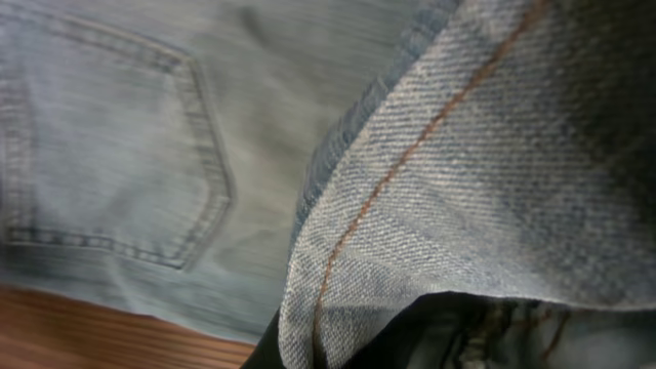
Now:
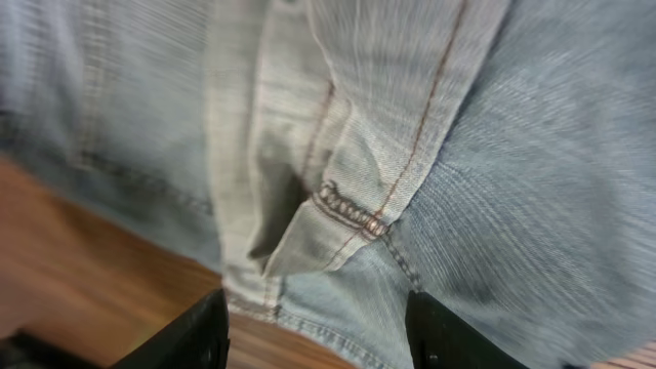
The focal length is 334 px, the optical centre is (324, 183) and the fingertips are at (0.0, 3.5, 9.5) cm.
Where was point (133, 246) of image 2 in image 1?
[32, 303]
